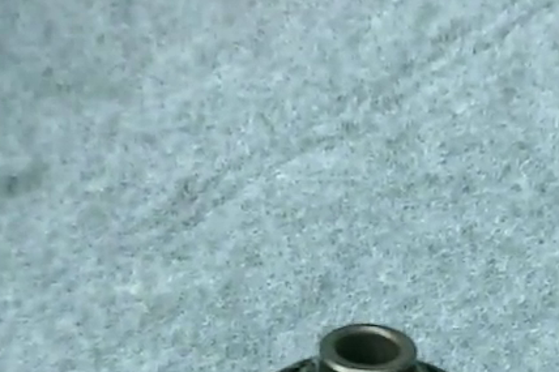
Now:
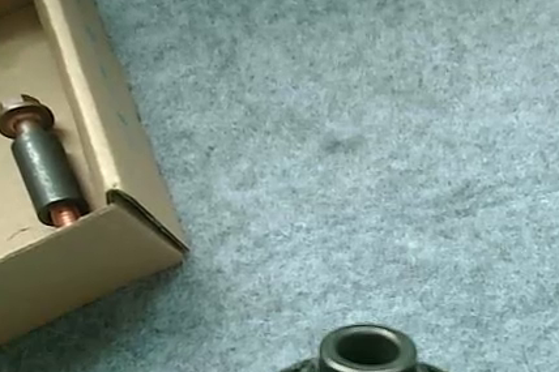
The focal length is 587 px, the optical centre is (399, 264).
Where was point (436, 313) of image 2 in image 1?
[196, 354]
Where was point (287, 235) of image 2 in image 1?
out of view
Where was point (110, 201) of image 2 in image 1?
out of view
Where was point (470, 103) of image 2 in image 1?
[158, 74]
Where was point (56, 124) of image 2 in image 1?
out of view
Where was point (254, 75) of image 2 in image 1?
out of view
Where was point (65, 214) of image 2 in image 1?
out of view
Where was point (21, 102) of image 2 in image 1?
out of view
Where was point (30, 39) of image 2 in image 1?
out of view
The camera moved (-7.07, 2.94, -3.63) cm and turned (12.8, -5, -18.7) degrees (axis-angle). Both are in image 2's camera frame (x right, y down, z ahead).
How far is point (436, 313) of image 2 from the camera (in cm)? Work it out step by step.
Same point in image 1: (196, 354)
Lens distortion: small
With the camera's turn undone = (196, 354) rotated by (-12.8, 5, 18.7) degrees = (203, 423)
Shift in x = 203 - 436 = -233 px
Pixels from centre = 203 - 399 = -196 px
Depth = (focal length × move right - pixels from centre × move ahead) / shift = (587 × (-7.07) - (-196) × (-3.63)) / (-233) = (-4150.09 - 711.48) / (-233) = -4861.57 / (-233) = 20.9 cm
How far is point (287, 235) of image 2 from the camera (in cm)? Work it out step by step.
Same point in image 1: out of view, so can't triangulate
Estimated depth ≈ 22.2 cm
